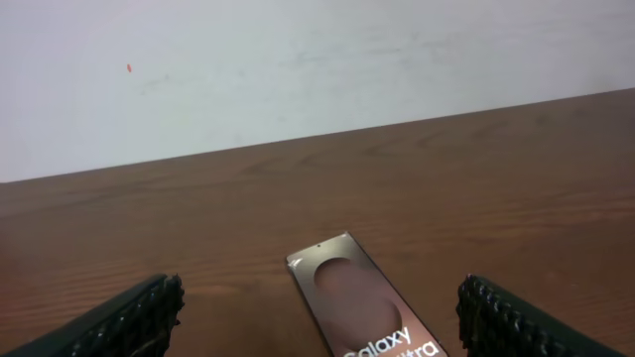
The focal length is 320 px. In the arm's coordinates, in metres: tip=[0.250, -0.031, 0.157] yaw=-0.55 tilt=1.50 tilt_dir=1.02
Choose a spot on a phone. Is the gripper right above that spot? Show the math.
Phone: pixel (371, 326)
Where the gripper would land: below the picture
Error right in the picture ≈ 0.029 m
Error up in the picture ≈ 0.100 m
Picture right, in the arm's axes = (cos(yaw), sin(yaw)) = (cos(-0.55), sin(-0.55)) = (0.853, -0.523)
Picture up, in the arm's axes = (-sin(yaw), cos(yaw)) = (0.523, 0.853)
Move = error right · picture right + error up · picture up = 0.029 · (0.853, -0.523) + 0.100 · (0.523, 0.853) = (0.077, 0.070) m
New position = tip + move = (0.250, -0.031) + (0.077, 0.070) = (0.327, 0.039) m
Distance to move = √(0.077² + 0.070²) = 0.104 m
Lined up (within 0.02 m)? 0.104 ≥ 0.02, so no
